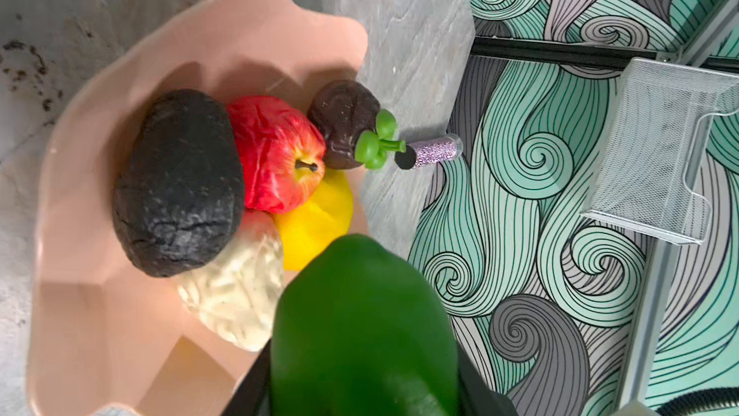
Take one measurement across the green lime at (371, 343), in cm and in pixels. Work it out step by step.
Physical size ≈ 4.3 cm
Endpoints: (271, 343), (457, 343)
Size in the image = 457 - 271 = 186 px
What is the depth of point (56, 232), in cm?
12.0
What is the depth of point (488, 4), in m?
0.689
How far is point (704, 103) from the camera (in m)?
0.556
